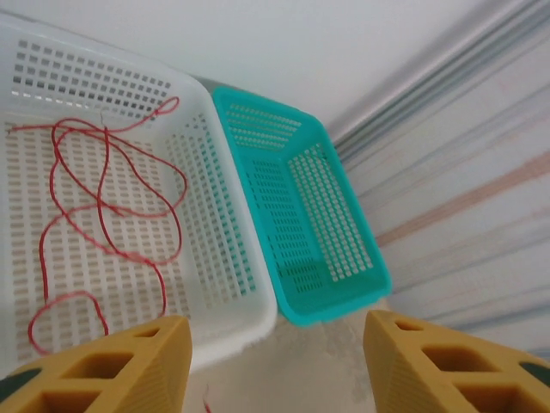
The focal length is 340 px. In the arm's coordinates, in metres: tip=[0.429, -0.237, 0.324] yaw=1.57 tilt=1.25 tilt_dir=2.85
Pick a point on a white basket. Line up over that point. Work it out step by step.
White basket: pixel (60, 75)
Where the gripper would land: below the image
Gap right in the image ~ -0.118 m
Gap up in the image ~ 0.310 m
Image right, in the arm's axes = (cos(yaw), sin(yaw)) = (cos(1.57), sin(1.57)) = (0.001, 1.000)
Image up, in the arm's axes = (-sin(yaw), cos(yaw)) = (-1.000, 0.001)
Move = gap right * image right + gap up * image up = -0.118 * (0.001, 1.000) + 0.310 * (-1.000, 0.001) = (-0.310, -0.118) m
New position = tip + move = (0.429, -0.237) + (-0.310, -0.118) = (0.119, -0.355) m
Length of the move = sqrt((-0.310)**2 + (-0.118)**2) = 0.332 m
Lined up already (within 0.02 m)? 0.332 >= 0.02, so no
